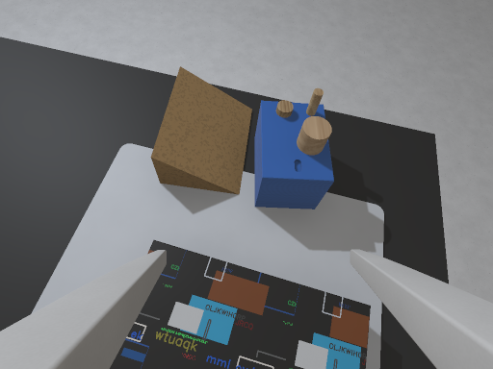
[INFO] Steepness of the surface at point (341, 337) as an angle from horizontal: 0°
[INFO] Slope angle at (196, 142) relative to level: 31°
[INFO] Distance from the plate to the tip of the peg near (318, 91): 3 cm
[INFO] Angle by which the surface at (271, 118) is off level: 0°
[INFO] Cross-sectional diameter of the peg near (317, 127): 3 cm
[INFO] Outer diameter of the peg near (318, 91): 1 cm
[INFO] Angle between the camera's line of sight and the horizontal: 62°
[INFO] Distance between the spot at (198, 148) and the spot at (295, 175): 12 cm
